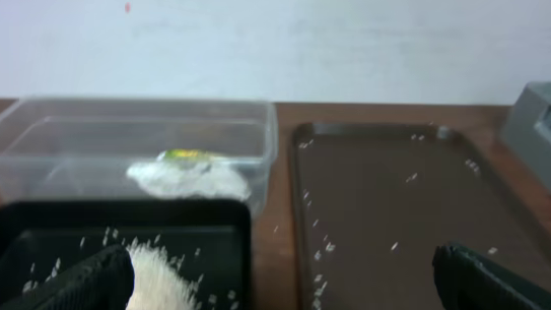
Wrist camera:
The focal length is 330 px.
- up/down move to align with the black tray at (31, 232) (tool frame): Down: 173 mm.
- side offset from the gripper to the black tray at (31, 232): Left: 276 mm.
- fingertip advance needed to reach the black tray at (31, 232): 210 mm.
